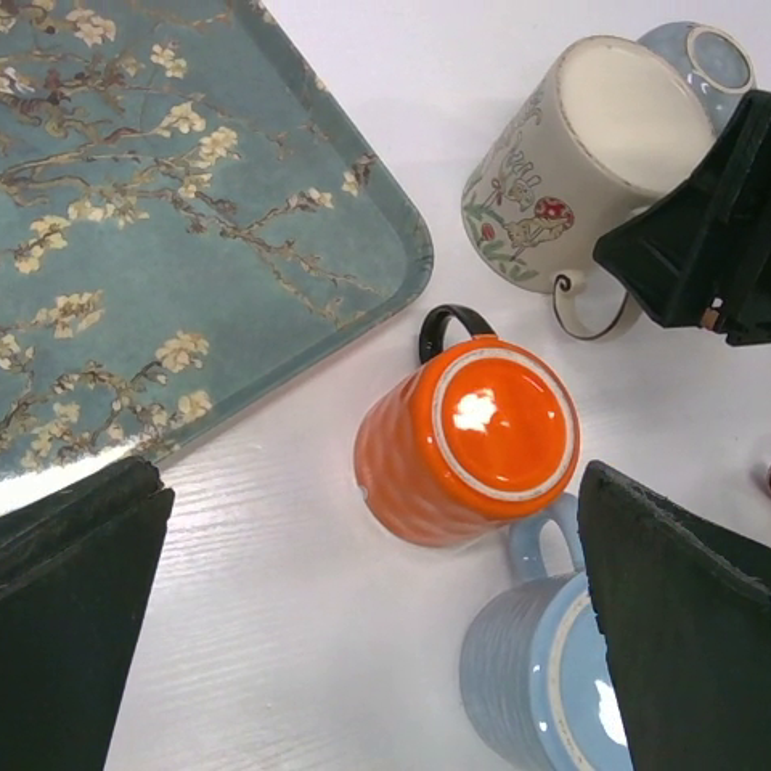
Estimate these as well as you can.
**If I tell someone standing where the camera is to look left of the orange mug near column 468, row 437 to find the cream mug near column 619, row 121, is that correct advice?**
no

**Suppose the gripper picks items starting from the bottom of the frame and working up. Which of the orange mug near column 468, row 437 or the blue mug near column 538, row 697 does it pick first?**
the blue mug

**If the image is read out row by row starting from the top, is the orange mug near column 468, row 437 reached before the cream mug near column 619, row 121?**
no

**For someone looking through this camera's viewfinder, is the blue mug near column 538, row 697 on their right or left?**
right

